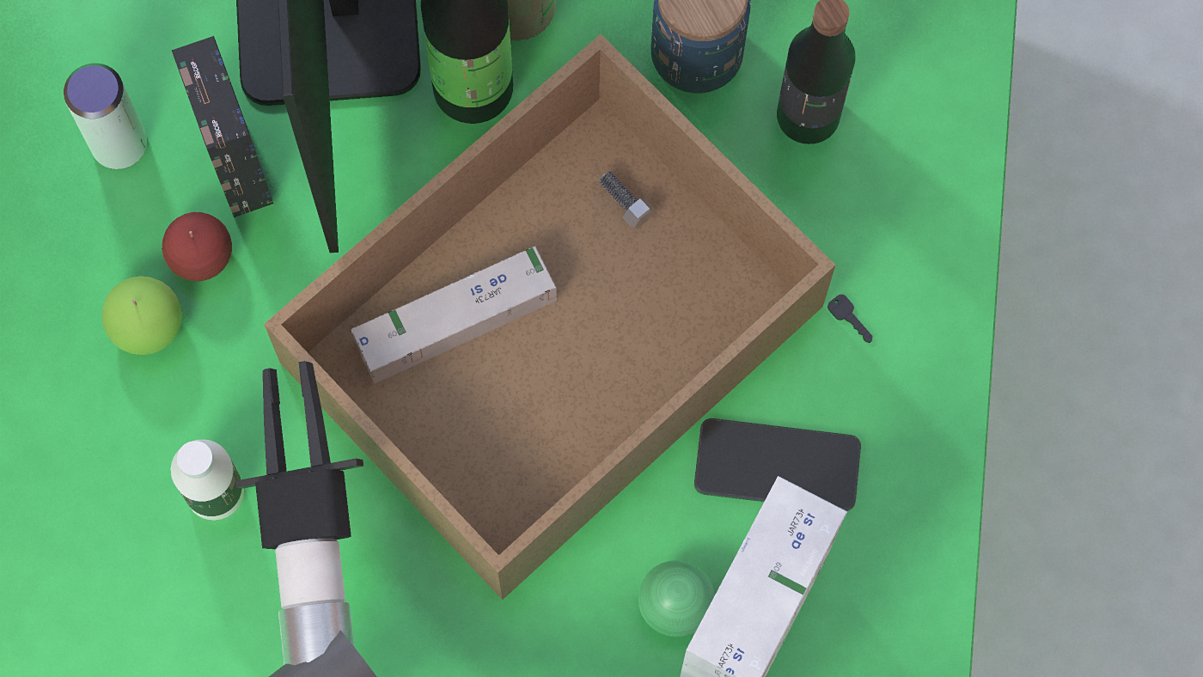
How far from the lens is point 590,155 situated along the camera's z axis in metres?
2.328

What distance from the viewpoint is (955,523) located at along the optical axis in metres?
2.231

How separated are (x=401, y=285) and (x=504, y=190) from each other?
13.3 cm

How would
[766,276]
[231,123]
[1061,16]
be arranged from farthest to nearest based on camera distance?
[1061,16] > [766,276] > [231,123]

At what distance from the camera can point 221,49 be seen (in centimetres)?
236.0

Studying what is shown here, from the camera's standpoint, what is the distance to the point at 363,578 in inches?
87.10

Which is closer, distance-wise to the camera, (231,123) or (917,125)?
(231,123)

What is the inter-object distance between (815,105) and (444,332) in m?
0.391

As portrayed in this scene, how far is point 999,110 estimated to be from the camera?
234.8 cm

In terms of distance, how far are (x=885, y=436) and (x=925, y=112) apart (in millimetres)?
319

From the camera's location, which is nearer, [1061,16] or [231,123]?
[231,123]

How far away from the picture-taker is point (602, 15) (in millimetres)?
2373

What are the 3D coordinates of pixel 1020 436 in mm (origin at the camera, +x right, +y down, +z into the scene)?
(493, 116, 2930)

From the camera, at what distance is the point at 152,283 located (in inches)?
87.86

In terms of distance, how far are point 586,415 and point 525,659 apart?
22.8 centimetres

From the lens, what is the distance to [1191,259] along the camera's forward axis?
299.6 centimetres

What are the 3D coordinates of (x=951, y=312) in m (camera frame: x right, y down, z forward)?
(0.322, -0.024, 2.289)

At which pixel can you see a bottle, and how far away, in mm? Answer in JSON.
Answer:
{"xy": [207, 479], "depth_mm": 2132}
